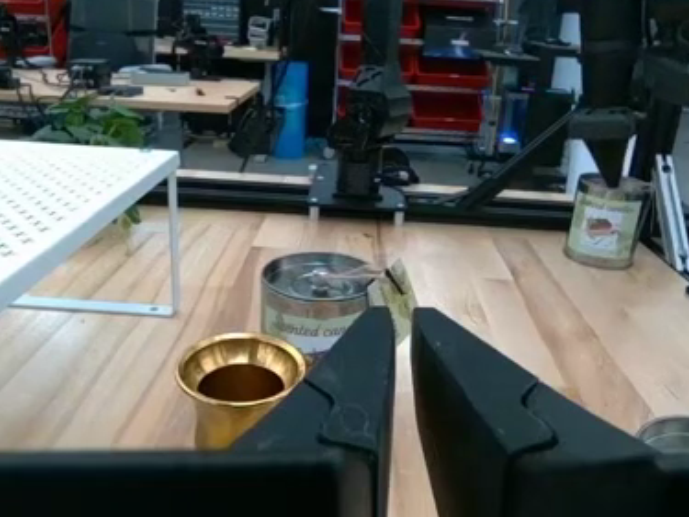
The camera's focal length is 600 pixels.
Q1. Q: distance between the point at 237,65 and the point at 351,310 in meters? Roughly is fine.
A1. 4.45 meters

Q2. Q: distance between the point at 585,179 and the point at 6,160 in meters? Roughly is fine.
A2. 0.56 meters

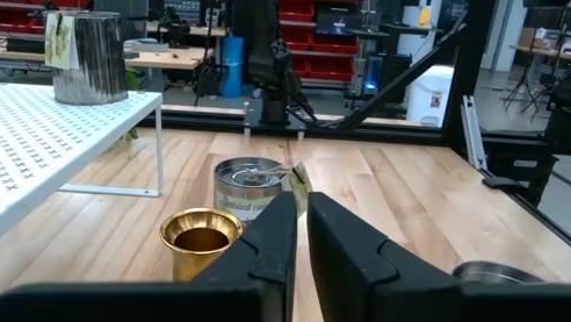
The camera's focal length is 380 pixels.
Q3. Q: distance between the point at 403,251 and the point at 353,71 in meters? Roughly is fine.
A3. 4.62 meters

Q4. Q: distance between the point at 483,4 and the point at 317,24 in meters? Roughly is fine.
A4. 3.65 meters

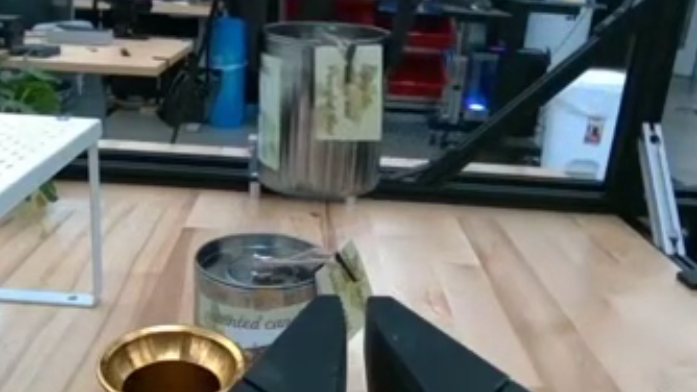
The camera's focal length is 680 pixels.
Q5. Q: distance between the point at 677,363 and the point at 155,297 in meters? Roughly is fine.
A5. 0.38 meters

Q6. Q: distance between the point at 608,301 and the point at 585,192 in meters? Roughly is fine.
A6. 0.25 meters

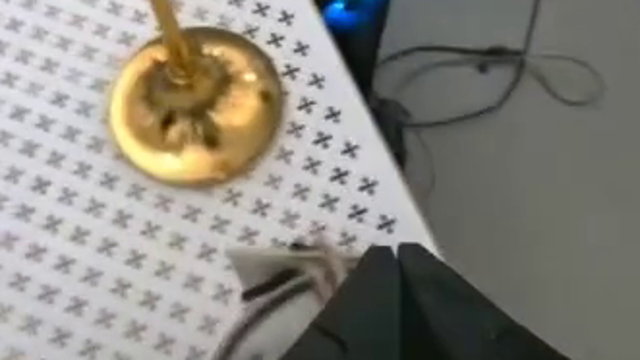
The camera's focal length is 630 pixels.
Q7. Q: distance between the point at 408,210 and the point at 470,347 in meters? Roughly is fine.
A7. 0.17 meters

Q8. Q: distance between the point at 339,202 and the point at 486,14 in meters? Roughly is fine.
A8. 1.30 meters

